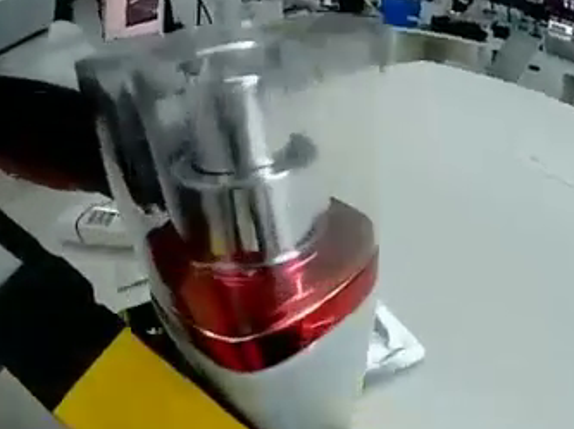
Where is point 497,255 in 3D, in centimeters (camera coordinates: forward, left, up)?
(24.4, -16.0, -2.5)

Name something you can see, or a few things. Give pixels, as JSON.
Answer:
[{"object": "clear cap", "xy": [226, 99]}]

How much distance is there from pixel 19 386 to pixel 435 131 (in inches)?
20.64

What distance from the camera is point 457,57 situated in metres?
2.431

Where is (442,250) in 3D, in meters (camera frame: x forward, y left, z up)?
(0.252, -0.115, -0.023)

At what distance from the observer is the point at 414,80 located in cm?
74.0

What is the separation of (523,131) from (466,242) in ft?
1.192

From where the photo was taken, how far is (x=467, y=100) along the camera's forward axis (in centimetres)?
61.6

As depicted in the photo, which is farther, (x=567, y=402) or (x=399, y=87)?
(x=399, y=87)

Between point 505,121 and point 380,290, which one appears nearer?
point 380,290

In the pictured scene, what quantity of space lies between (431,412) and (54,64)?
209 mm

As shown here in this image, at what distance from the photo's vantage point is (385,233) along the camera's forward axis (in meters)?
0.274

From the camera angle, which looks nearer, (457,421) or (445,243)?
(457,421)

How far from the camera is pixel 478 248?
252 millimetres

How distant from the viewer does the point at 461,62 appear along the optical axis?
2435 mm

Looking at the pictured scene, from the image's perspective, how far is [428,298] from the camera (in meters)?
0.214

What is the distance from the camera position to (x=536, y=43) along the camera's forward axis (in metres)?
1.404

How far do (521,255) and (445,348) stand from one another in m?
0.122
